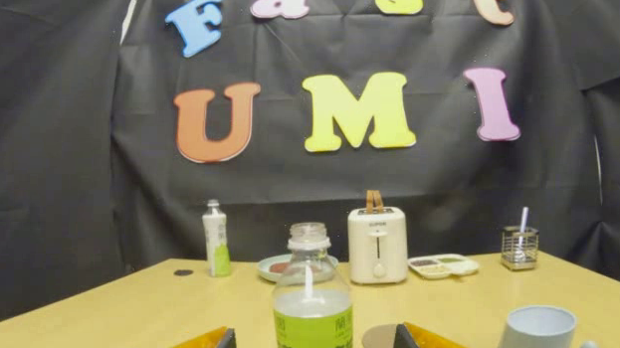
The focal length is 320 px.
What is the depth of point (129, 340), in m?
0.376
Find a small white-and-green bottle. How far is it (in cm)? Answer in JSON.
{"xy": [217, 240], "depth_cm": 76.5}
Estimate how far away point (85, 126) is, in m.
0.863
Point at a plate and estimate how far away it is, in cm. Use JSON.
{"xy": [267, 273], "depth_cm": 72.4}
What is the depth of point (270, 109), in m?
0.984
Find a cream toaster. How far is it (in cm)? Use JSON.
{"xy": [377, 244], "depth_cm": 64.3}
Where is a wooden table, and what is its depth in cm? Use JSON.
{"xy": [81, 337], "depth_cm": 35.0}
